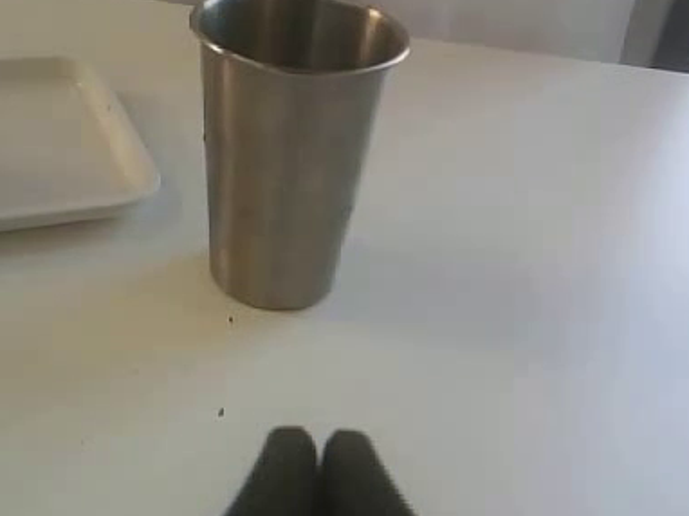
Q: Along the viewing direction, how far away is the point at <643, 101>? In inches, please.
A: It's roughly 26.9 inches from the lens.
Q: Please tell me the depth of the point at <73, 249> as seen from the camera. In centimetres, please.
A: Roughly 42.4 centimetres.
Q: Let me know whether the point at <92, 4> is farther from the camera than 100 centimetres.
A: no
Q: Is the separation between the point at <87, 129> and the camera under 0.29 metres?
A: no
